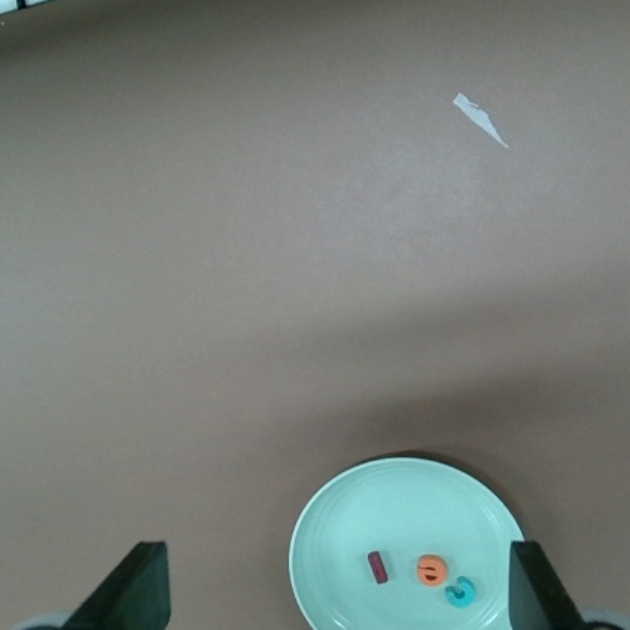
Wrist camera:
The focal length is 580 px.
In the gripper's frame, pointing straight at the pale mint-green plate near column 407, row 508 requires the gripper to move down.
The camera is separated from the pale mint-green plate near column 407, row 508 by 48 centimetres.
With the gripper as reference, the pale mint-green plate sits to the right.
